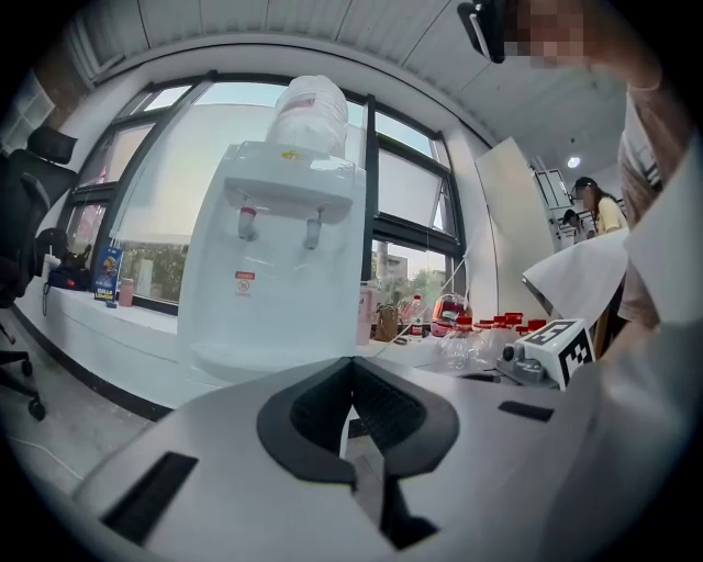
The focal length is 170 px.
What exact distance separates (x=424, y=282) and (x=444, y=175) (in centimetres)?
112.7

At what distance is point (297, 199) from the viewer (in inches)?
10.87

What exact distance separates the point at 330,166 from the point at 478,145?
181.6 centimetres

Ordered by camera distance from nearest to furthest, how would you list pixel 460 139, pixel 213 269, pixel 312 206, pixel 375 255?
pixel 213 269 < pixel 312 206 < pixel 375 255 < pixel 460 139

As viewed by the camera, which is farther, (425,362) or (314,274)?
(425,362)

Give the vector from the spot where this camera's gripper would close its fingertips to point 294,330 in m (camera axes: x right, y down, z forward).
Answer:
(-0.102, 0.036, 0.156)

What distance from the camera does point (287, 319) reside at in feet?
0.868

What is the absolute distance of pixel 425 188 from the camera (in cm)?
134.1

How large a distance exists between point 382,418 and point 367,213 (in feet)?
3.278

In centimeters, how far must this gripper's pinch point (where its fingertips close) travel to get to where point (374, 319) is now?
67.5

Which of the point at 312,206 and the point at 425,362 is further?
the point at 425,362

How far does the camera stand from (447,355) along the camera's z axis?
0.567 m

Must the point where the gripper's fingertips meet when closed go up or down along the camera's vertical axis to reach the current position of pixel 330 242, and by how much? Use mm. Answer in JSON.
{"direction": "up", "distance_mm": 122}

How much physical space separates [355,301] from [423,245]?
1.052m

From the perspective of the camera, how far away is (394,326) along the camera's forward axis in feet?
2.486

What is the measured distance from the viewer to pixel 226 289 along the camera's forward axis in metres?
0.238

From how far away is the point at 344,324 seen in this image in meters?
0.275

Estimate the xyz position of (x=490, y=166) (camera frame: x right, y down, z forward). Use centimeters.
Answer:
(116.6, -93.6, 98.0)

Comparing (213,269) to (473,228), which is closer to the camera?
(213,269)

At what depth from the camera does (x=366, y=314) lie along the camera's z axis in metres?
0.659

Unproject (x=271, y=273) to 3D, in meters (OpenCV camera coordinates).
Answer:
(-0.134, -0.008, 0.268)

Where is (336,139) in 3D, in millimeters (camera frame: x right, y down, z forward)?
(-39, -392, 389)

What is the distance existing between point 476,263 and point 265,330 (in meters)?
1.467

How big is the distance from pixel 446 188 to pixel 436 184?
0.102 m

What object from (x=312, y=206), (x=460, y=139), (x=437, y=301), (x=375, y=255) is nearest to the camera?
(x=312, y=206)

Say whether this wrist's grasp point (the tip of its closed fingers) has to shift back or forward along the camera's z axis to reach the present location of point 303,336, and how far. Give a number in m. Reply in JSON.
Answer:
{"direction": "forward", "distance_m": 0.158}

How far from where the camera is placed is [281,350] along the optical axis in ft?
0.822
